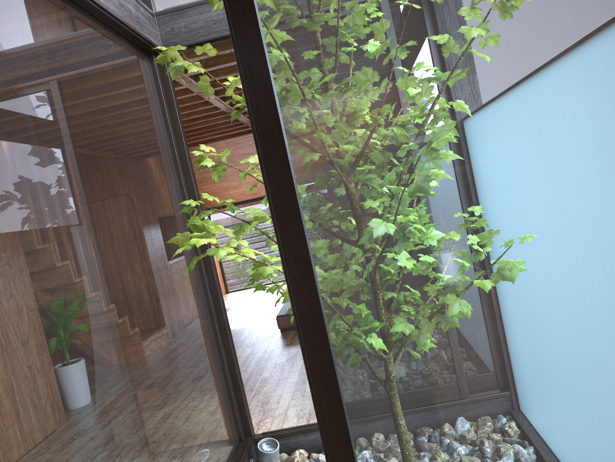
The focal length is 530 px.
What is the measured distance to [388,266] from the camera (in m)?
0.93

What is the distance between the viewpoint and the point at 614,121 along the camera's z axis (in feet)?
2.91

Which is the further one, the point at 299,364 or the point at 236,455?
the point at 299,364

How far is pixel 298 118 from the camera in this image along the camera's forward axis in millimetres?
922

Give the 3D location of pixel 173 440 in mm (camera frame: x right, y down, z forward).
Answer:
(-593, 855, 2208)

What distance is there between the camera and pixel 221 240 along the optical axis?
31.2 feet

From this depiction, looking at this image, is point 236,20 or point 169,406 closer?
point 236,20

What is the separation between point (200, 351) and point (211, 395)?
0.24 meters

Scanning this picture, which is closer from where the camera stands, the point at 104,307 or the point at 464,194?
the point at 464,194

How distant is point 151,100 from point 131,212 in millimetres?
831

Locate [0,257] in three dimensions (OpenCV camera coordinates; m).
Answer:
(-0.83, 0.06, 1.40)

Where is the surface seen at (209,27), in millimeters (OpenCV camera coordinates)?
(-590, -1144, 2953)

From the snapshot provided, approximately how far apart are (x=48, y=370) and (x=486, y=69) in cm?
137

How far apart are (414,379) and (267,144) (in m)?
0.49

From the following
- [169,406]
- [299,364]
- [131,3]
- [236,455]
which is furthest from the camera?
[299,364]

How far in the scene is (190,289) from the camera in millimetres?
2810

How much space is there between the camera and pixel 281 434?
3.10m

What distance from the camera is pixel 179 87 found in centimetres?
387

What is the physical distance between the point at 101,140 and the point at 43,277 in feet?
2.49

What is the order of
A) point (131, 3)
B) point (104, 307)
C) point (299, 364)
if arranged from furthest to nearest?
1. point (299, 364)
2. point (131, 3)
3. point (104, 307)

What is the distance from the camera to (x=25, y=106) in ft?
5.46

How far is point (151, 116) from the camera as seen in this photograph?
2.77 metres

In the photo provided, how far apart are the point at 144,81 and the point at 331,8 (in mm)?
2136
